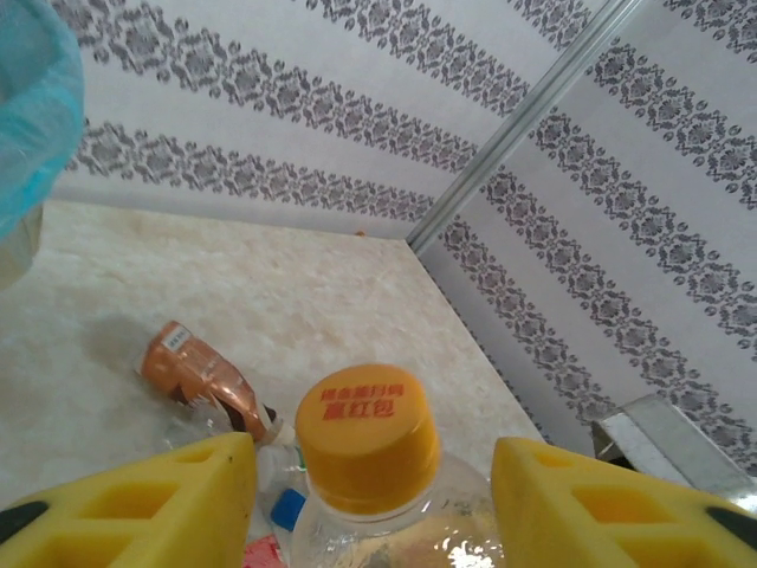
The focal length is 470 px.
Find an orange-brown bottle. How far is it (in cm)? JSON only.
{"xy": [180, 363], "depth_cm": 40.5}
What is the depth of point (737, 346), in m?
0.657
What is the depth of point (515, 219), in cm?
88.2
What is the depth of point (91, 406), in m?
0.395
